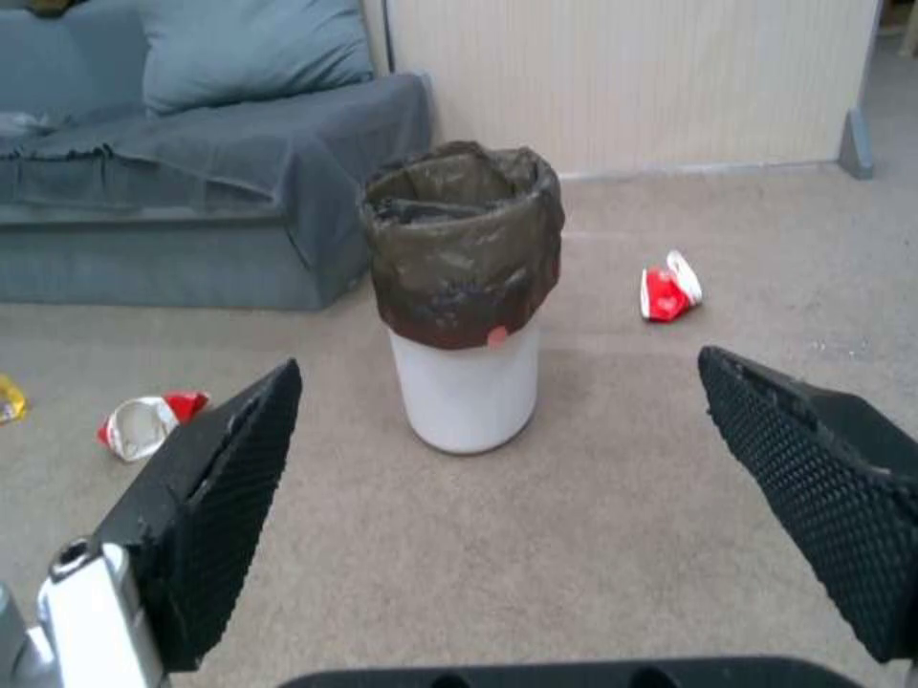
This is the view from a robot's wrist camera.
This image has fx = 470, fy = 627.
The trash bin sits 22.2in from the camera.
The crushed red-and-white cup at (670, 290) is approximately 4.6in in width.
